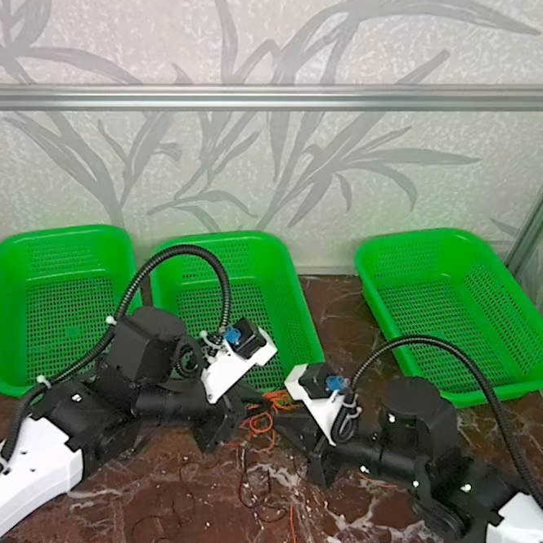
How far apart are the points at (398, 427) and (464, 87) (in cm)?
66.2
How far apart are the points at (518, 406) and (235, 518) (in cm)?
53.5
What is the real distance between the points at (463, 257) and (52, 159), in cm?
80.2
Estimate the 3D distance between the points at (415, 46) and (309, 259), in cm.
45.2
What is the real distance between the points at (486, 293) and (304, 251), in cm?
35.5
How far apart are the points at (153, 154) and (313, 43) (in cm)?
32.5
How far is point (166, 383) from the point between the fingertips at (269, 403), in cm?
16.1
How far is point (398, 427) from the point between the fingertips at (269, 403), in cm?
16.8
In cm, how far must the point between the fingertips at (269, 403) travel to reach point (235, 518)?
27.0
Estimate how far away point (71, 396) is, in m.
0.563
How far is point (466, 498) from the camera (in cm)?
57.3
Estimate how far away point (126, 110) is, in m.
1.009
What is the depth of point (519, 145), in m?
1.063
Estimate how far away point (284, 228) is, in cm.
120.4
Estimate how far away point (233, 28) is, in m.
0.907
